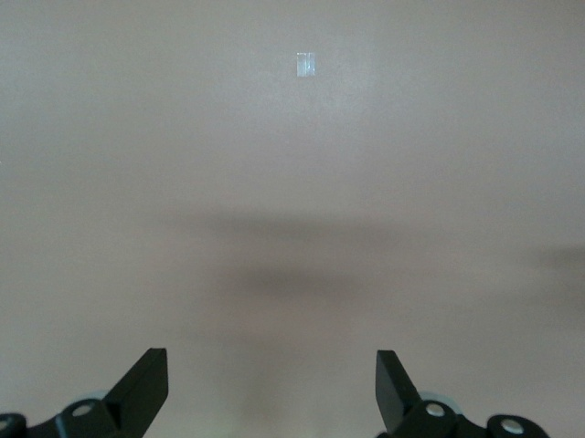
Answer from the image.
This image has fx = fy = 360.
Checking: how far is the surface at (183, 117) from my camera right now? Use inches. Answer in a sentence. Seen from the camera, the surface at (183, 117) lies at a depth of 19.9 in.
How much distance separates the camera from the surface at (298, 192)? Use inches. Answer in a sentence. The z-distance from the camera to the surface at (298, 192) is 20.5 in.
How far into the scene is the surface at (334, 34), counting from the camera? Use inches. Answer in a sentence. The distance between the camera and the surface at (334, 34) comes out to 18.6 in.
Find the distance between the surface at (261, 179) and the camera. Use inches. Answer in a sentence. Along the camera's viewing axis, the surface at (261, 179) is 20.4 in out.
At what distance from the camera does the surface at (436, 182) appear? Use inches. Answer in a sentence. Seen from the camera, the surface at (436, 182) lies at a depth of 20.0 in.
